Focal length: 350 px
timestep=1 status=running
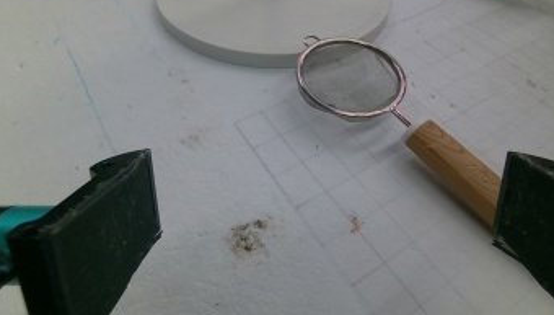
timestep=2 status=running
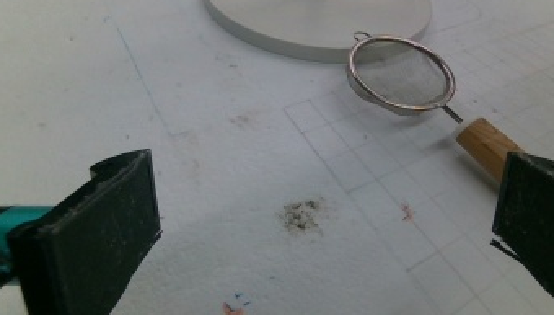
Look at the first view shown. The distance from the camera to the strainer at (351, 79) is 0.25m.
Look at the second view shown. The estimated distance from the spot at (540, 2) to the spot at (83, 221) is 0.47m.
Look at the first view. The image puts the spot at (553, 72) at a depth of 0.26m.
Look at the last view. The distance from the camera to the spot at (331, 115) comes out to 0.23m.
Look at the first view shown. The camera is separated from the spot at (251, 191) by 0.20m.
